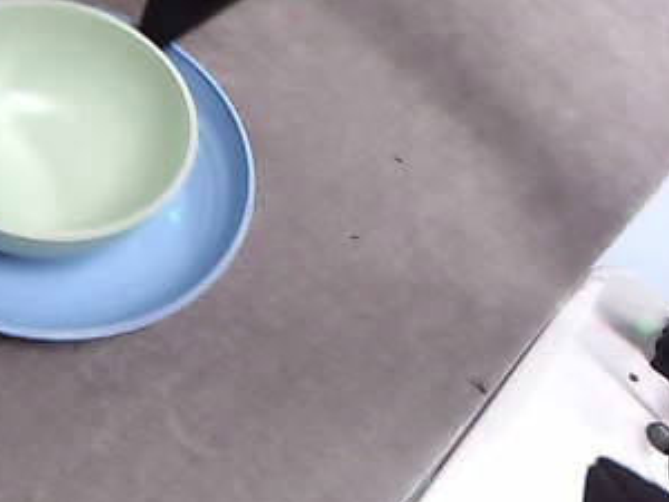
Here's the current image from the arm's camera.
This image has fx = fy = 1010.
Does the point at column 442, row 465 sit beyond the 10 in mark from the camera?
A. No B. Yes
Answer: B.
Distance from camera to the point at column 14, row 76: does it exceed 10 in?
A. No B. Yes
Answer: B.
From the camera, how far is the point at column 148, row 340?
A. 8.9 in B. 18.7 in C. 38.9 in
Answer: B.
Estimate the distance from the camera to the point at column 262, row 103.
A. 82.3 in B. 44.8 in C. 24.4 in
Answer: C.
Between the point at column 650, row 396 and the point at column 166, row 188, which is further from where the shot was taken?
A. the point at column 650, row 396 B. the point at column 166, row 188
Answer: A.
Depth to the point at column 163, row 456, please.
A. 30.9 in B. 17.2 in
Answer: B.
